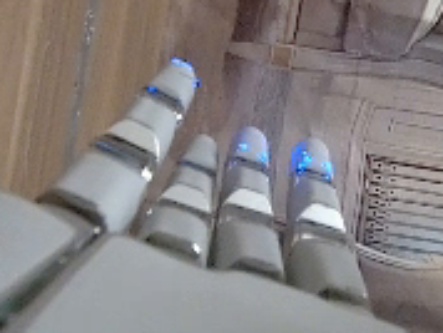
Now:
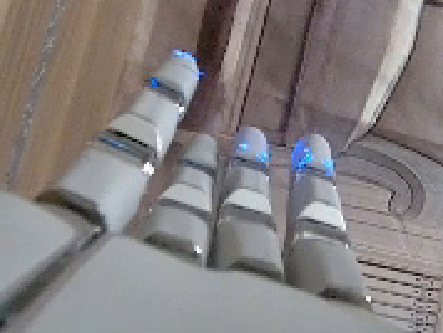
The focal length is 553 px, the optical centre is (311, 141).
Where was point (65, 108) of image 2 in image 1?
[123, 19]
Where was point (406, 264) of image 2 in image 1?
out of view
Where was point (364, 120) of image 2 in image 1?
[426, 18]
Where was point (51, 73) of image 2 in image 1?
out of view
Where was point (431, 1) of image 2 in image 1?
out of view
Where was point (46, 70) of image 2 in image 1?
out of view
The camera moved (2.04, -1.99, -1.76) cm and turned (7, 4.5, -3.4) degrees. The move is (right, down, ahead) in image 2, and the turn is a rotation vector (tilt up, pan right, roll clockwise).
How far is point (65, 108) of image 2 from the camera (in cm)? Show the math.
Same point in image 1: (123, 19)
Lens distortion: small, but non-square pixels can throw off triangulation
Depth by eye ≈ 43.9 cm
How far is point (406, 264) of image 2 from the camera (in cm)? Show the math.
Same point in image 1: out of view, so can't triangulate
Depth by eye ≈ 68.9 cm
